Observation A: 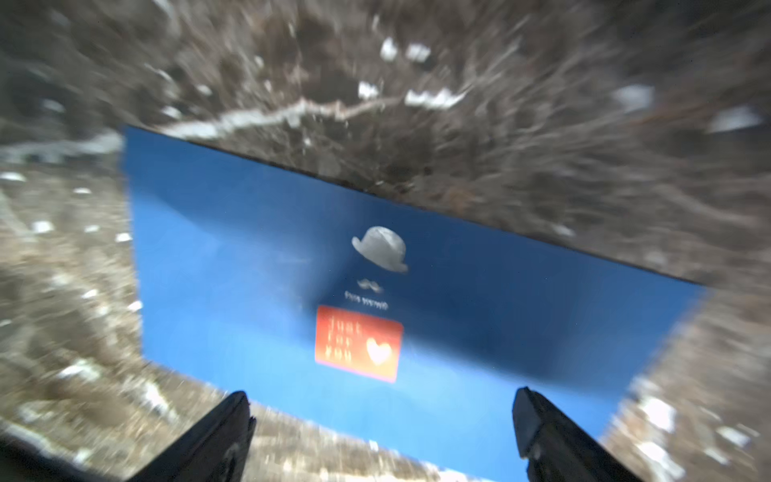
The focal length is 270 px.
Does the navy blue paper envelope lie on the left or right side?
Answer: left
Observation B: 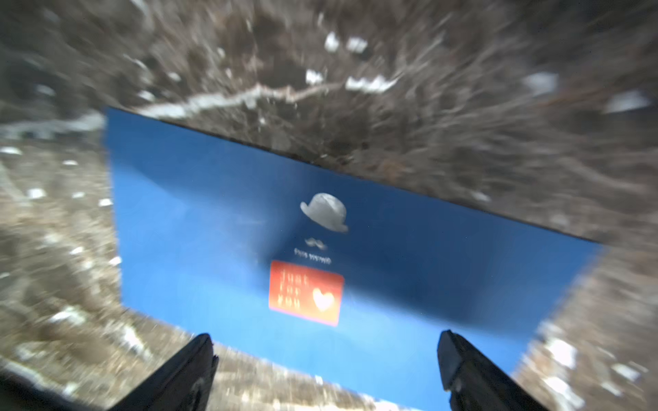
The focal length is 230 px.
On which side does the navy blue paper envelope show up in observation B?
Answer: left
